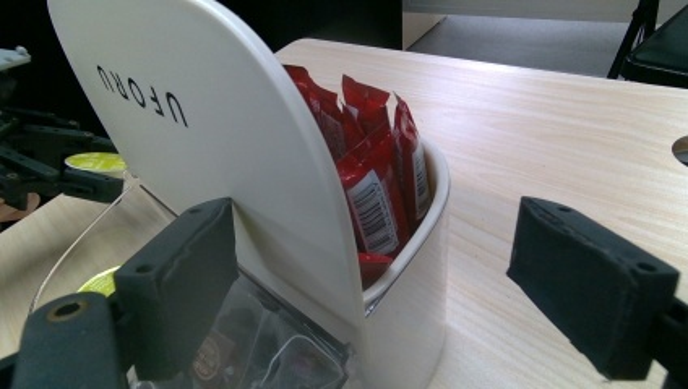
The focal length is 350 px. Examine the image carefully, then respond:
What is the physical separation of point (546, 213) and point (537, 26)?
197.7cm

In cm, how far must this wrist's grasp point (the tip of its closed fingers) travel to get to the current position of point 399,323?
3.8

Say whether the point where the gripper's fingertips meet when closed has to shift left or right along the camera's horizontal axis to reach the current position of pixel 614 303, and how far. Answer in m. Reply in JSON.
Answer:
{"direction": "right", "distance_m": 0.043}

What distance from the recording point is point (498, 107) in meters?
0.354

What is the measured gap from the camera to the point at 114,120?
0.128 meters

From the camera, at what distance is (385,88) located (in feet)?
1.407

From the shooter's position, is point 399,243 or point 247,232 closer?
point 247,232

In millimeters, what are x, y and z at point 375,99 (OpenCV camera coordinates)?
(11, -33, 124)

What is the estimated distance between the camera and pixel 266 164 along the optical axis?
0.067 meters

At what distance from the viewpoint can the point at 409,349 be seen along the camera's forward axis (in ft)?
0.461

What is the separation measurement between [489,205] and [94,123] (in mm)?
838

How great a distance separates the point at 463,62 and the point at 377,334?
0.407 metres

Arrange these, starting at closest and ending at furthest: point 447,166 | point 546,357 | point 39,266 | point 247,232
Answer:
point 247,232
point 447,166
point 546,357
point 39,266

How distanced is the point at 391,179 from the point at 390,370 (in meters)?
0.071

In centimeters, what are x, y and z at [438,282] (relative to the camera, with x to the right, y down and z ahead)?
(3.9, 3.6, 14.3)

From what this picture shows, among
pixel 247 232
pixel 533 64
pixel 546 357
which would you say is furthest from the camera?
pixel 533 64

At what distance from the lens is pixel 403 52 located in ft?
1.583

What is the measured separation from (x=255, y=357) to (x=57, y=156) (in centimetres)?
30.3

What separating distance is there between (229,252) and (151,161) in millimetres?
62

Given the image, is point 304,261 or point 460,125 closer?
point 304,261

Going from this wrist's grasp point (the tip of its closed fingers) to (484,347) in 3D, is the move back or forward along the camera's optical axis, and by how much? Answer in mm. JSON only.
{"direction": "forward", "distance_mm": 92}

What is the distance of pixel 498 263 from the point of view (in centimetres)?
23.9

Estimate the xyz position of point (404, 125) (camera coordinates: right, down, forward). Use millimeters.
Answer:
(20, -22, 113)

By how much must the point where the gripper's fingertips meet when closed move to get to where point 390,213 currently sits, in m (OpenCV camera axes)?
(0.007, 0.000, 0.005)

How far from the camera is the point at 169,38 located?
2.69 inches

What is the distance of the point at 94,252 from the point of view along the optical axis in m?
0.342

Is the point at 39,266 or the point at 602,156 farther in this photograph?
the point at 39,266
